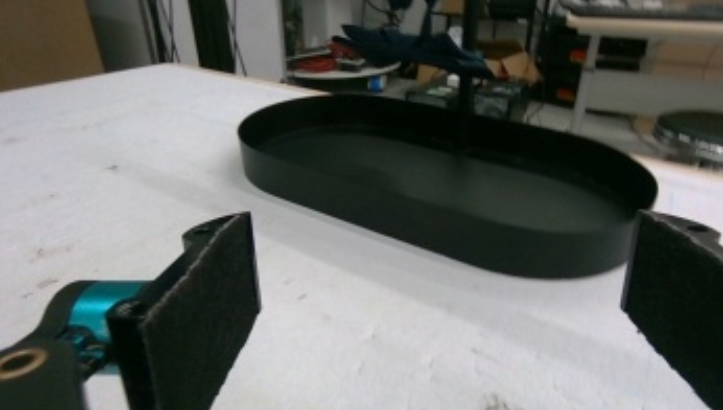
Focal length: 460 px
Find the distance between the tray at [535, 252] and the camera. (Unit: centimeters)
22.1 centimeters
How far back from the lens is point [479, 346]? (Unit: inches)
7.5 inches
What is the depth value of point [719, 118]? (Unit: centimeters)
115.6 centimeters
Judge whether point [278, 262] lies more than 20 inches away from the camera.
nope
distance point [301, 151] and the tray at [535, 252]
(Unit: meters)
0.221 meters
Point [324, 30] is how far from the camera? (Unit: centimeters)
324.1 centimeters
